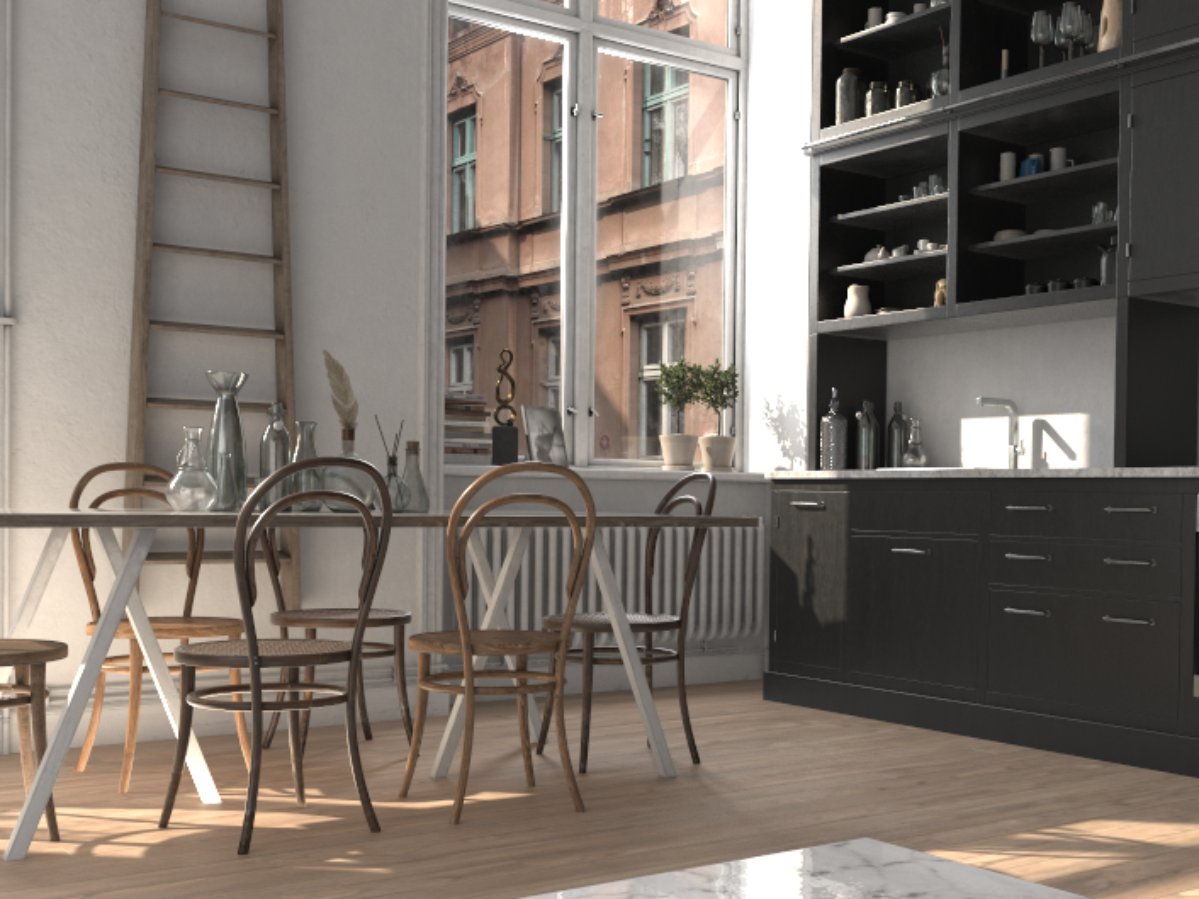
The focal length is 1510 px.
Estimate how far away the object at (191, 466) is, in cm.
390.5
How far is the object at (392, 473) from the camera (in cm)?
437.5
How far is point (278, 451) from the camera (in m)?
4.128
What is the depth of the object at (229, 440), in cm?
419.7
